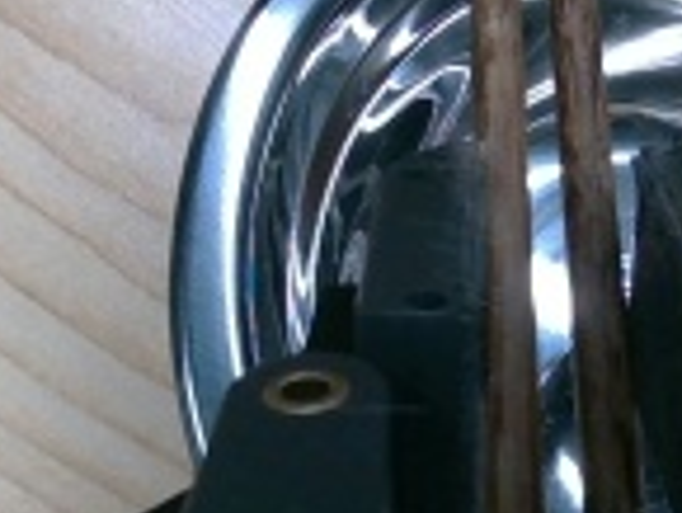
Compute the depth of the point at (115, 336) in camera coordinates. Use a full sentence. The point at (115, 336) is at a depth of 0.159 m.
farther from camera: the point at (472, 228) or the point at (72, 388)? Use a full sentence. Measured from the camera, the farther of the point at (472, 228) and the point at (72, 388) is the point at (72, 388).
Estimate the camera's range to the point at (289, 214). Use a full sentence. The image puts the point at (289, 214) at a depth of 0.118 m.
Check which of the point at (228, 421) and the point at (25, 138) is farther from the camera. Use a full sentence. Seen from the camera, of the point at (228, 421) and the point at (25, 138) the further one is the point at (25, 138).
distance camera the point at (632, 63)
Use a full sentence. Measured from the camera, the point at (632, 63) is 0.151 m away.
